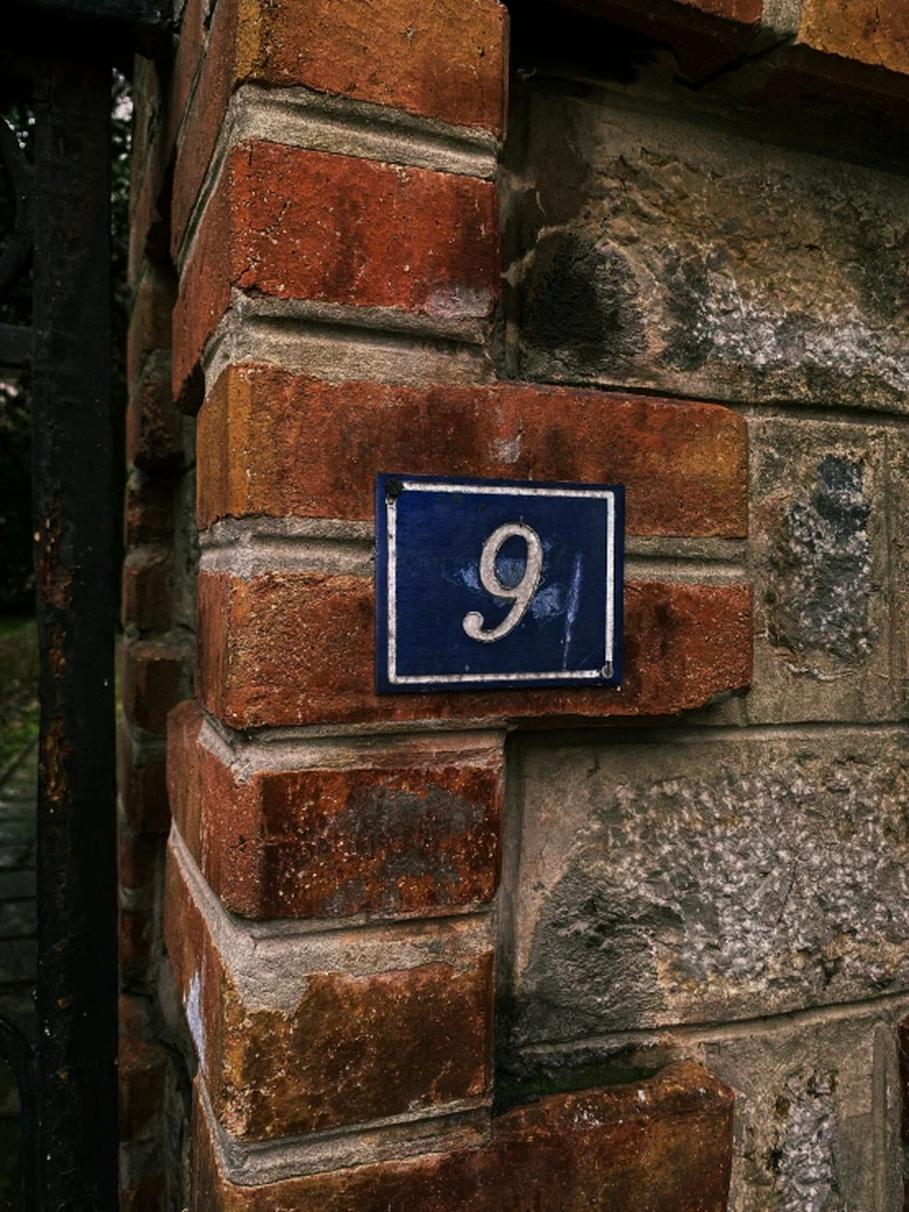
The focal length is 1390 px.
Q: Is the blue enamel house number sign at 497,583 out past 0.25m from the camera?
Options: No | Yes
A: Yes
